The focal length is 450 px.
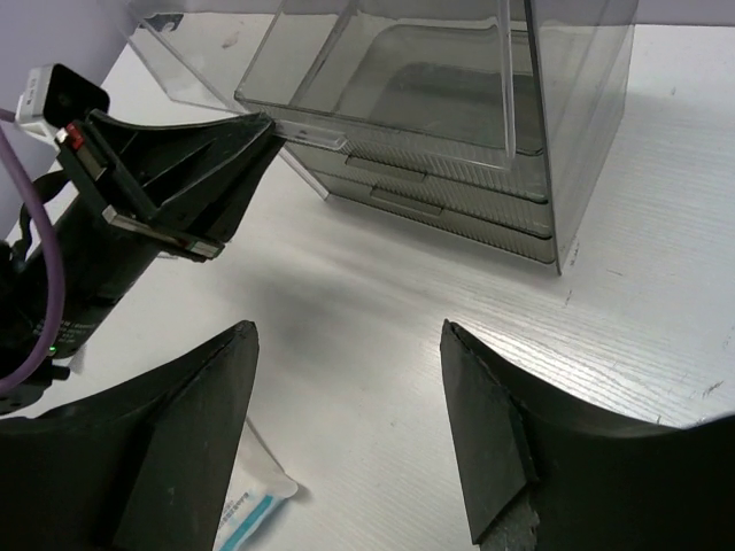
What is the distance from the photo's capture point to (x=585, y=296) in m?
0.344

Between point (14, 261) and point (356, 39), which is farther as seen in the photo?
point (356, 39)

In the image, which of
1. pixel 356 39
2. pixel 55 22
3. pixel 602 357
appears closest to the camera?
pixel 602 357

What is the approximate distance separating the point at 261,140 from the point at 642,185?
298mm

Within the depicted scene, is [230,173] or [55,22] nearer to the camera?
[230,173]

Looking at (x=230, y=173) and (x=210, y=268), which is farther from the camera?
(x=210, y=268)

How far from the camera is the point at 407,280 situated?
0.411m

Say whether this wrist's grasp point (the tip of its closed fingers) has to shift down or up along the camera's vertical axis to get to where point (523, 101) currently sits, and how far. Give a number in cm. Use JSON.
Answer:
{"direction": "up", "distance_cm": 10.4}

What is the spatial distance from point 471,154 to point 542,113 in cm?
4.9

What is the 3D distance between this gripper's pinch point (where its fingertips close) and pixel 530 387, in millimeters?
71

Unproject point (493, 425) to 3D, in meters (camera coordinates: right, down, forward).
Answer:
(0.025, 0.029, 0.091)

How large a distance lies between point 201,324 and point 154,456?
44.3 cm

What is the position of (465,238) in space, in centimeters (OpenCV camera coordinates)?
(8.7, -4.0, 40.3)

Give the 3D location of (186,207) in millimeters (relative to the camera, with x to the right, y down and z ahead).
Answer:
(-101, -42, 249)

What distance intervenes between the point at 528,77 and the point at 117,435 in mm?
214

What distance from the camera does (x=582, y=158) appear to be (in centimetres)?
30.3

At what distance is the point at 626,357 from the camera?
0.319 m

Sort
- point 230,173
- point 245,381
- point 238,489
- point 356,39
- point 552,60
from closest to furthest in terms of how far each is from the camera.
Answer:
point 245,381, point 552,60, point 230,173, point 238,489, point 356,39

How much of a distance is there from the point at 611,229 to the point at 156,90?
2.237ft

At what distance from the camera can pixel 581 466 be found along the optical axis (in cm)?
5.4

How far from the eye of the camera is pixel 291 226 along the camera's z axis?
0.490 meters

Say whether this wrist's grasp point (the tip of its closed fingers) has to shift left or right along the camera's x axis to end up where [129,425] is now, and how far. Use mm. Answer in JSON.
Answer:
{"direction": "left", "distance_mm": 31}

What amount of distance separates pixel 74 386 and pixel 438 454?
0.459 m

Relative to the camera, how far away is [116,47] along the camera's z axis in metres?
0.817

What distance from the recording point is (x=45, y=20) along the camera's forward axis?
0.723 m

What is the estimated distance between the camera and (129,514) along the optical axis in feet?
0.231

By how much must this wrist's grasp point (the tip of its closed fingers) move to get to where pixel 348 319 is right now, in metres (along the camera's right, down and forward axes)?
(-0.012, 0.018, 0.273)
